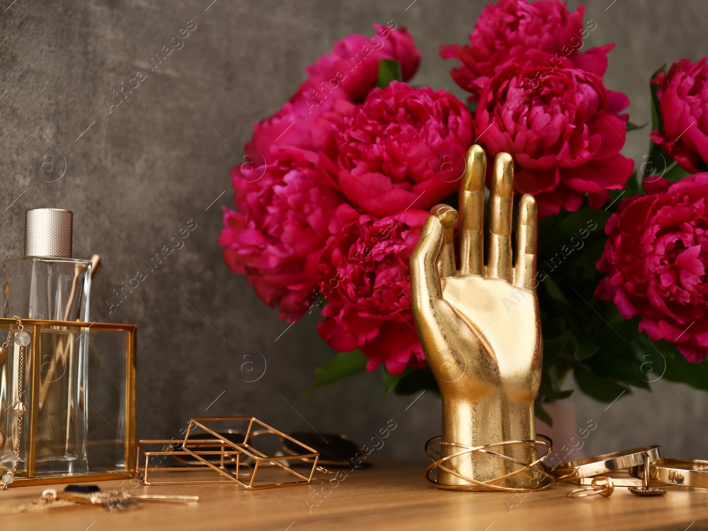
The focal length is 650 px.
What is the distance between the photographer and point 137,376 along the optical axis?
68 centimetres

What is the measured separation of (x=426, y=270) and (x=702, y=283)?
0.23 m

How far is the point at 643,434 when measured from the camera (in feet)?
3.37

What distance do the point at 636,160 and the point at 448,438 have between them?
2.31ft

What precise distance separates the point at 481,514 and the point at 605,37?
87 centimetres

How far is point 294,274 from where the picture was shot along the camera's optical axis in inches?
24.8

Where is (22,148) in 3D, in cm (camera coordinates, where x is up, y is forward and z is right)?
(11, 62, -32)

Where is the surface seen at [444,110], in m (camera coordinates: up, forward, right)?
(0.13, 0.56, 0.08)

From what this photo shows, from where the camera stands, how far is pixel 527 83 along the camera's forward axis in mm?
545

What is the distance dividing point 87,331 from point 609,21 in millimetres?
918

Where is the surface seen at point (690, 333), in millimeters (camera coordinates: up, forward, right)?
(-58, 550, 283)

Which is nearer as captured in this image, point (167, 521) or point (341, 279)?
point (167, 521)

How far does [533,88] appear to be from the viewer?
0.54 meters

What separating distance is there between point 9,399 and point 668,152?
0.60 meters

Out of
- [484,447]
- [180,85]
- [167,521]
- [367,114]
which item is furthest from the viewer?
[180,85]

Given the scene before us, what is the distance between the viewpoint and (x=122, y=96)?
2.25 feet

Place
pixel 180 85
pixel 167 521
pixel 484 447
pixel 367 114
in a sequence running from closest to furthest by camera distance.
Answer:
pixel 167 521
pixel 484 447
pixel 367 114
pixel 180 85

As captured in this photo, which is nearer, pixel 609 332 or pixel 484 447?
pixel 484 447

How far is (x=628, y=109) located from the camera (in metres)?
1.02

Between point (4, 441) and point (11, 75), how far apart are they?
35 cm

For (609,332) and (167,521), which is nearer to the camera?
(167,521)

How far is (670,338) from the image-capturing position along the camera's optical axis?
55 cm

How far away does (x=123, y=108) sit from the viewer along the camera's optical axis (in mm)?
686
